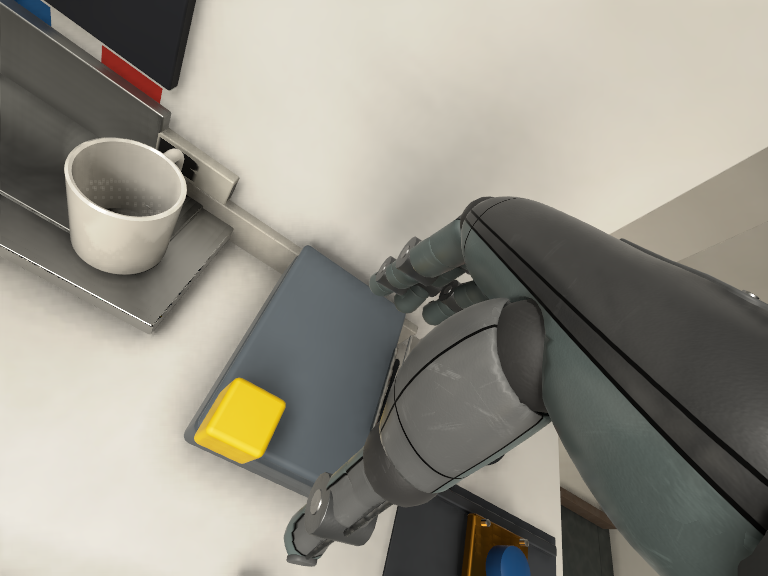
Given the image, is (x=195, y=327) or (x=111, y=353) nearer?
(x=111, y=353)

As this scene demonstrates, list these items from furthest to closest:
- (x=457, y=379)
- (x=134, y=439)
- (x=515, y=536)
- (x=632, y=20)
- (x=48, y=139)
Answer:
(x=515, y=536), (x=48, y=139), (x=134, y=439), (x=632, y=20), (x=457, y=379)

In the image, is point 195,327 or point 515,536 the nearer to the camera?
point 195,327

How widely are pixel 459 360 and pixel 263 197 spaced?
1.251ft

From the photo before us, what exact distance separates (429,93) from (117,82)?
28.7 cm

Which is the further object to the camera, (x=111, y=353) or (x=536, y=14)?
(x=111, y=353)

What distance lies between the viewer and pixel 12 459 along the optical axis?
11.30 inches

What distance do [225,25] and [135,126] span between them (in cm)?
15.3

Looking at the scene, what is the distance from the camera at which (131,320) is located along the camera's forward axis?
1.171 feet

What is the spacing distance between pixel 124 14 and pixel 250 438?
0.340m

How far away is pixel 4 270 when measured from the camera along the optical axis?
334 millimetres

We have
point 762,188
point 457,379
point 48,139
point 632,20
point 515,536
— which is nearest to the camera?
point 457,379

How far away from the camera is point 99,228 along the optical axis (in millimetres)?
295

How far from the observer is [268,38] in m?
0.299

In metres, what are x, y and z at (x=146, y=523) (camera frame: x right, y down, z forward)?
(-0.193, 0.191, 0.313)

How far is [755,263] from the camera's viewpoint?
784mm

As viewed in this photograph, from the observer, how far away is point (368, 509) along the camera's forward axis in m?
0.125

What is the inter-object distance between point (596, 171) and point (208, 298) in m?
0.395

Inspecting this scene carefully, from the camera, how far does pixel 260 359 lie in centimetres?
34.6

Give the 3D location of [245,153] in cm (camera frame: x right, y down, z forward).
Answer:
(-13.8, -13.4, 38.4)

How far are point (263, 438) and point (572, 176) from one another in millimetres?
314

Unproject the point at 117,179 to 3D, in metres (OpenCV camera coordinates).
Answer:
(-0.238, -0.097, 0.345)

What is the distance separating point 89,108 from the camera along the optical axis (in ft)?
1.245
